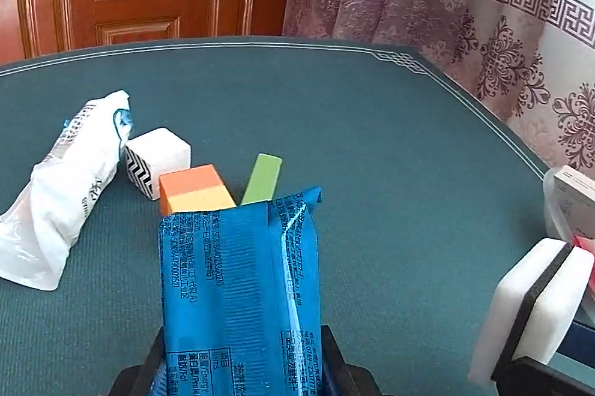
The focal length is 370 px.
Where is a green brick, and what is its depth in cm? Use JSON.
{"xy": [260, 189], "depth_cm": 20.1}
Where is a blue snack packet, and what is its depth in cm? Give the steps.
Location: (240, 271)
Edge pixels: (166, 356), (320, 350)
Size in pixels = √((320 − 166)² + (356 − 350)²) = 154 px
True size ≈ 4.3 cm
Depth = focal length × true size / size in pixels = 370 × 4.3 / 154 = 10.3 cm
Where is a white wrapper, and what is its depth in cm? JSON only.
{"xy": [30, 241], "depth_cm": 16.4}
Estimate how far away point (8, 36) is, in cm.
59.0
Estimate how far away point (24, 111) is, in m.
0.292
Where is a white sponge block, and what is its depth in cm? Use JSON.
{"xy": [154, 154], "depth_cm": 21.2}
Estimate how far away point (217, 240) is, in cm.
10.7
